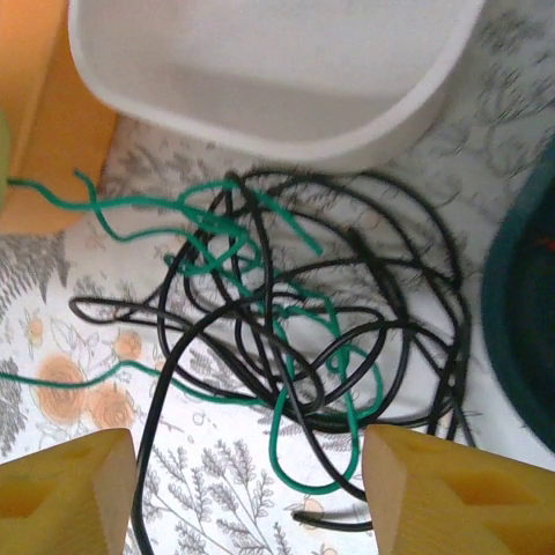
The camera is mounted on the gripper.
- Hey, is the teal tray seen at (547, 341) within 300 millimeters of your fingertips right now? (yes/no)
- Yes
